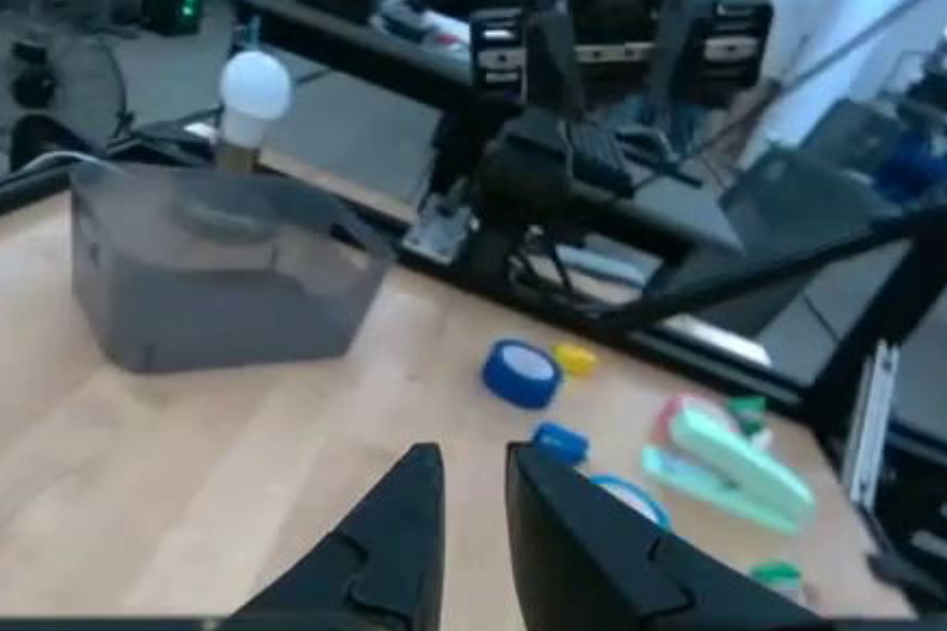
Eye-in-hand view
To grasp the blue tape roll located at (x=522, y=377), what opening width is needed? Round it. Somewhere near 6 cm.
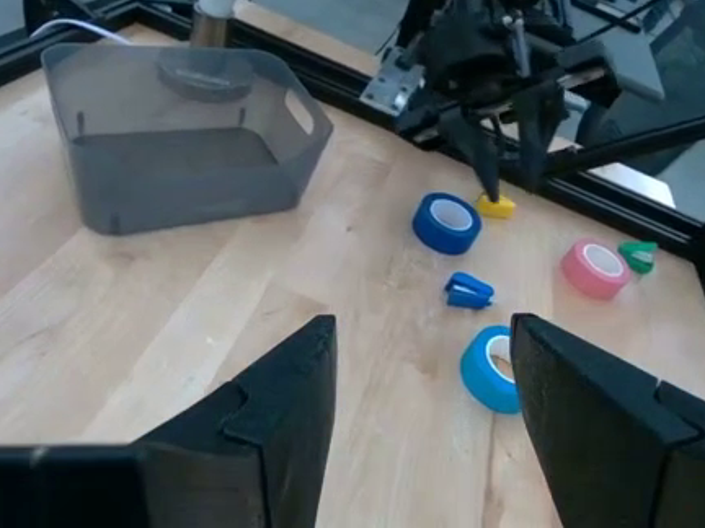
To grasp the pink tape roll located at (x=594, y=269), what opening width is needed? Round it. Somewhere near 6 cm.
